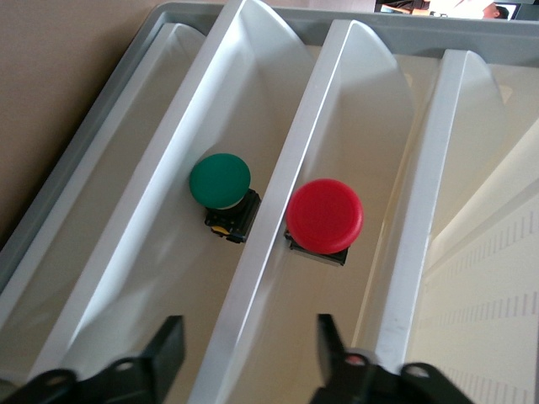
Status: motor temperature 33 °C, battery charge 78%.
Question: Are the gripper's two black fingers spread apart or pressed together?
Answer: The two fingers are spread apart.

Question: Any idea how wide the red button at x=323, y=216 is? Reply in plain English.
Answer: About 1.5 in across.

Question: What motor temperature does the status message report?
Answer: The reported motor temperature is 33 °C.

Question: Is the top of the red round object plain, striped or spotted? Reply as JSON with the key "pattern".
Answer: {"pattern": "plain"}

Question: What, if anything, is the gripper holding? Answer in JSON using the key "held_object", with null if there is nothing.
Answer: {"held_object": null}

